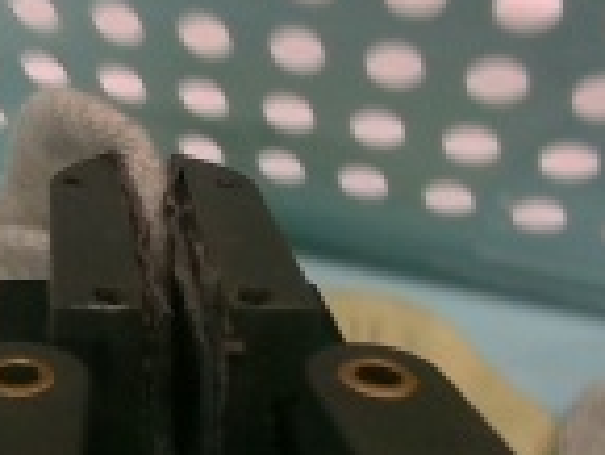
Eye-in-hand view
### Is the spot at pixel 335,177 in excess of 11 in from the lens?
Nope.

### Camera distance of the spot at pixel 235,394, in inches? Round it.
3 in.

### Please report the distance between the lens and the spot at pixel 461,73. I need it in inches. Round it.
6 in.

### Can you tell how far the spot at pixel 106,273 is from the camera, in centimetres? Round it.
8 cm.

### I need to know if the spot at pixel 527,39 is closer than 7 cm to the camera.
Nope.

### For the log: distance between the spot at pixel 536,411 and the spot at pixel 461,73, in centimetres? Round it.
6 cm.

